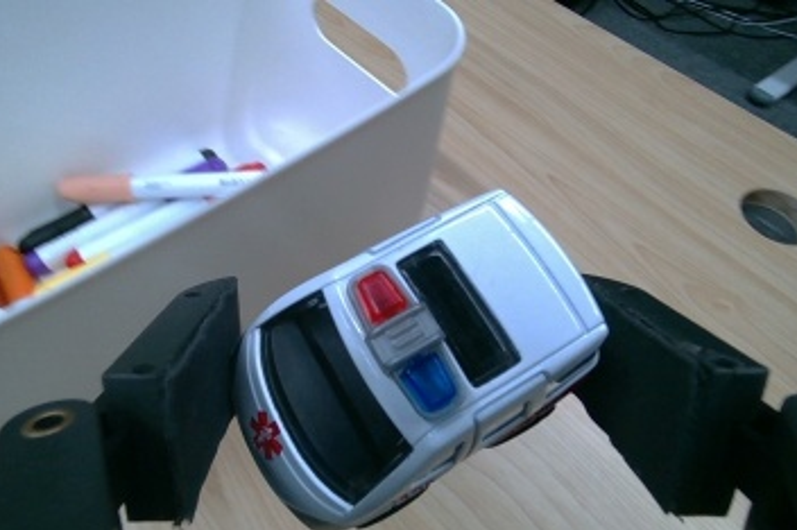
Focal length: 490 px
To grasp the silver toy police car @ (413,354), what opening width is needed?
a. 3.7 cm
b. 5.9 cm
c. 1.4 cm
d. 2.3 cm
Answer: a.
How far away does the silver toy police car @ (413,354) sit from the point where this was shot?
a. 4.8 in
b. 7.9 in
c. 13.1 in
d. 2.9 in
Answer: d.
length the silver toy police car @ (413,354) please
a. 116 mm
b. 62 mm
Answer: b.
